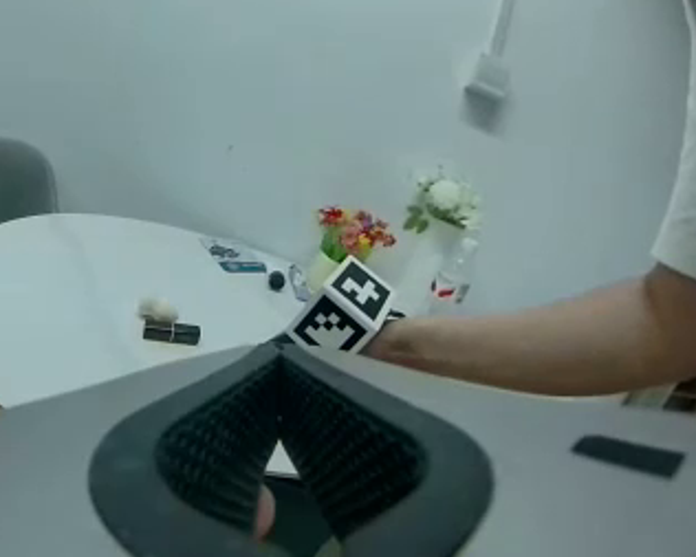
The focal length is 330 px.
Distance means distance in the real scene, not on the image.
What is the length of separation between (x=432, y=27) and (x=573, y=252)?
0.703 meters

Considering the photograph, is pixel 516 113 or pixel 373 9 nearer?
pixel 373 9

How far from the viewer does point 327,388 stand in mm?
96

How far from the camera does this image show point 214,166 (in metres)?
0.715

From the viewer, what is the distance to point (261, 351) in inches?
4.37

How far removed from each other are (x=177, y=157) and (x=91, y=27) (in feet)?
1.506

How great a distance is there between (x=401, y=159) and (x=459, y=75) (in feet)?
0.808

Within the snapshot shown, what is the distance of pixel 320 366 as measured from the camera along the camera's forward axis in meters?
0.106

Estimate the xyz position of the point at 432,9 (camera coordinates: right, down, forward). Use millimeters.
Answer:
(234, -604, 621)

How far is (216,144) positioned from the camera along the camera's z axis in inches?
27.40

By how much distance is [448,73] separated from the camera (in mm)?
684

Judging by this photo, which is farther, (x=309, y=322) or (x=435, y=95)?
(x=435, y=95)

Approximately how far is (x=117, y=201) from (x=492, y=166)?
3.176ft

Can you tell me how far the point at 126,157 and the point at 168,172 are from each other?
0.129 meters

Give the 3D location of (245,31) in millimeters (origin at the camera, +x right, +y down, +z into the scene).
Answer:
(-219, -563, 597)

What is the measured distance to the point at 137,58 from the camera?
586 millimetres

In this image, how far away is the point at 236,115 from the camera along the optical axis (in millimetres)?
674

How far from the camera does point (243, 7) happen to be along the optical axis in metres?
0.571

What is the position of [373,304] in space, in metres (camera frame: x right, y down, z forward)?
(0.024, 0.025, 0.327)

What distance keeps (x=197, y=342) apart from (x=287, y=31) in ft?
2.227
